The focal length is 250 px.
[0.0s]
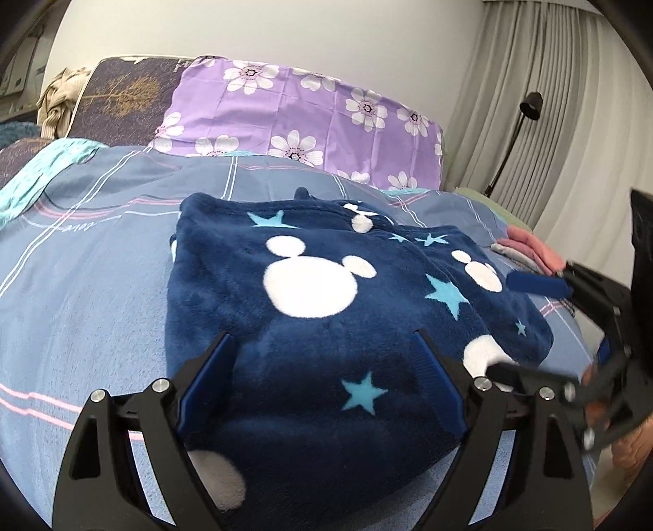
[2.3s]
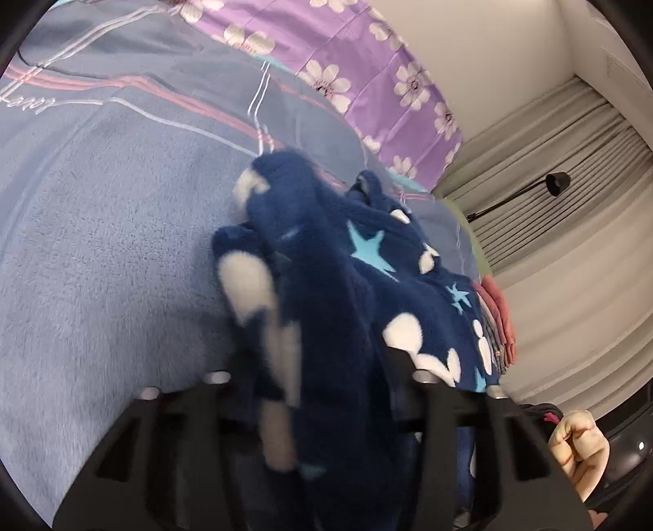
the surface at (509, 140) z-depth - 47.1 inches
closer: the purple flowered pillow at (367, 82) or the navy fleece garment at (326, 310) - the navy fleece garment
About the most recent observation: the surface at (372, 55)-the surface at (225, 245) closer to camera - the surface at (225, 245)
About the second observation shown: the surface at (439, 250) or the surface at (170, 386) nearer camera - the surface at (170, 386)
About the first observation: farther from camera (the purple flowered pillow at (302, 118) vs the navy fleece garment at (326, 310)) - the purple flowered pillow
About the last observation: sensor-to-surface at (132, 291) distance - 3.3 inches
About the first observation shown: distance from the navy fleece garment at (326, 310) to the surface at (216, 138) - 38.0 inches
